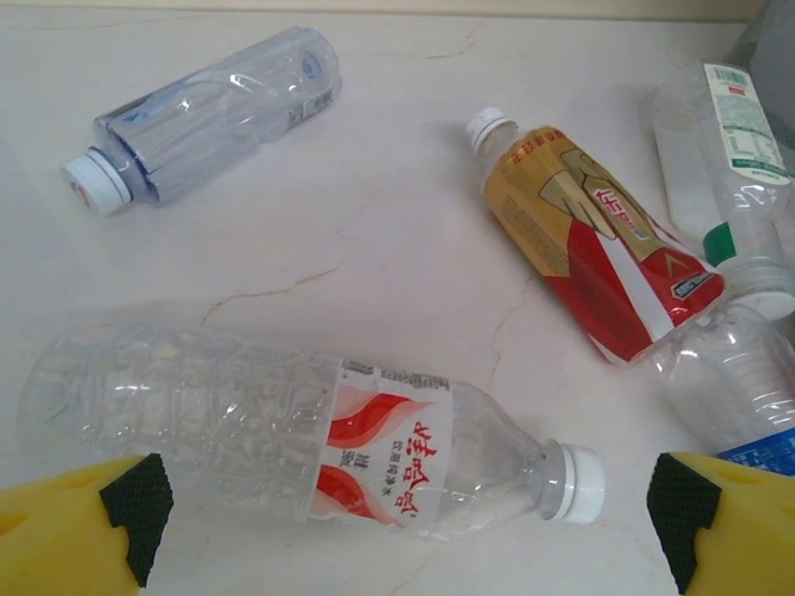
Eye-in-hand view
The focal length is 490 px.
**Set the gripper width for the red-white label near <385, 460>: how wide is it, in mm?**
44 mm

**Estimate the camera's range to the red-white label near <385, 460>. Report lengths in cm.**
17.4 cm

